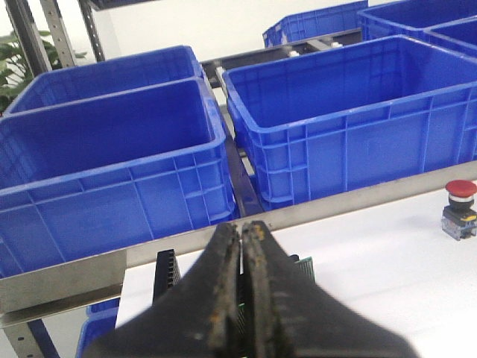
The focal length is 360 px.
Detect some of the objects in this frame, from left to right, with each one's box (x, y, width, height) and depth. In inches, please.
- blue plastic bin: [0, 79, 236, 198]; 20.2 in
- blue plastic bin: [4, 46, 199, 69]; 41.3 in
- blue plastic bin: [224, 37, 253, 172]; 21.5 in
- blue plastic bin: [262, 0, 106, 47]; 71.6 in
- blue plastic bin: [358, 0, 119, 40]; 45.2 in
- blue plastic bin: [426, 19, 51, 38]; 34.2 in
- red emergency stop button: [446, 180, 31, 18]; 19.5 in

